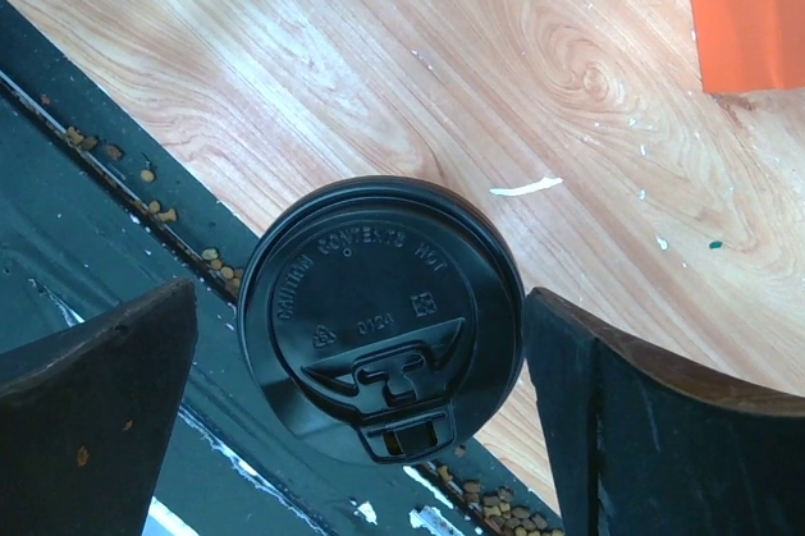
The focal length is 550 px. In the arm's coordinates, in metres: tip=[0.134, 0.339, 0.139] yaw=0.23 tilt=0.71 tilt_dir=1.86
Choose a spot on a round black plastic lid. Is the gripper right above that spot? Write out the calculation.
Round black plastic lid: pixel (379, 302)
Spot straight below the gripper: (358, 289)
Error right in the image ≈ 0.006 m
Error up in the image ≈ -0.004 m
Image right, in the arm's axes = (cos(yaw), sin(yaw)) = (cos(0.23), sin(0.23)) = (0.974, 0.228)
Image up, in the arm's axes = (-sin(yaw), cos(yaw)) = (-0.228, 0.974)
Move = error right × image right + error up × image up = 0.006 × (0.974, 0.228) + (-0.004) × (-0.228, 0.974) = (0.007, -0.003) m
Target = tip + move = (0.134, 0.339) + (0.007, -0.003) = (0.141, 0.336) m
Distance to move = √(0.007² + (-0.003)²) = 0.008 m
Lined up (within 0.02 m)? 0.008 < 0.02, so yes
